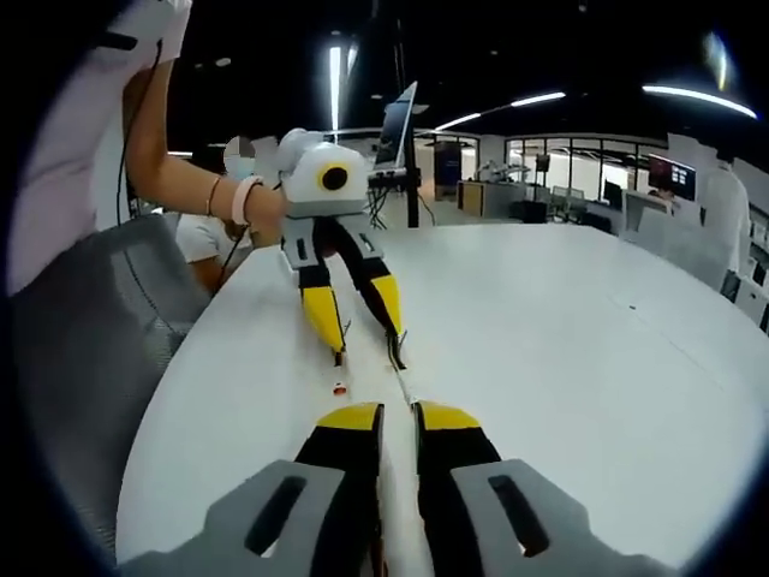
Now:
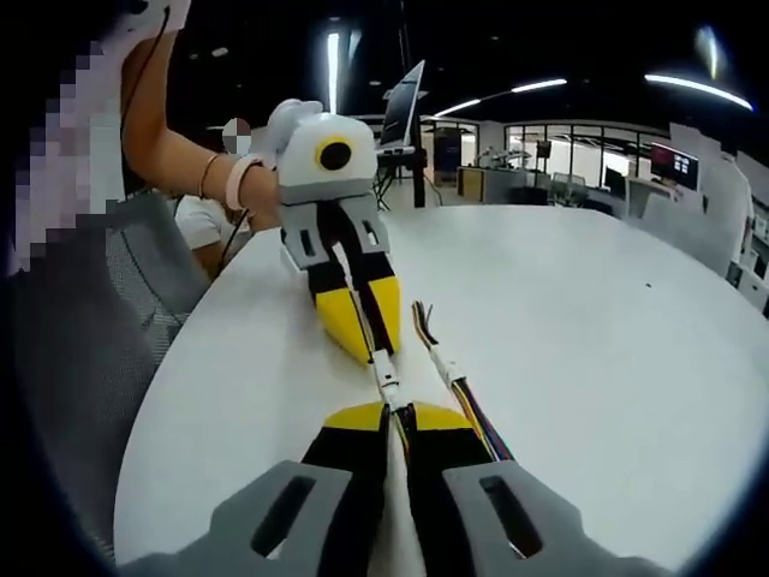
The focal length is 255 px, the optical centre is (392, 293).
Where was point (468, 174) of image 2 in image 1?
[467, 188]
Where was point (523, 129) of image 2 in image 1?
[523, 142]
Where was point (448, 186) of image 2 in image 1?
[448, 200]
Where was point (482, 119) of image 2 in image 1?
[482, 133]
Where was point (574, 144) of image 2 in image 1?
[574, 157]
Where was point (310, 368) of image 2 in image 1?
[305, 377]
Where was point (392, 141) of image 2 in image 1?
[385, 162]
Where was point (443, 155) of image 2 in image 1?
[443, 169]
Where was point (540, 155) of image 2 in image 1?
[539, 169]
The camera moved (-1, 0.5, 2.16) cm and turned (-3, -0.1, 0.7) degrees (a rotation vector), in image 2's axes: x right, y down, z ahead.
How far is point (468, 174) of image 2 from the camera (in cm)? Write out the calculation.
In image 1: (467, 188)
Lens distortion: too large to triangulate
Depth by eye ~ 443.9 cm
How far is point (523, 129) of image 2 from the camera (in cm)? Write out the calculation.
In image 1: (523, 142)
Lens distortion: too large to triangulate
Depth by eye ~ 477.1 cm
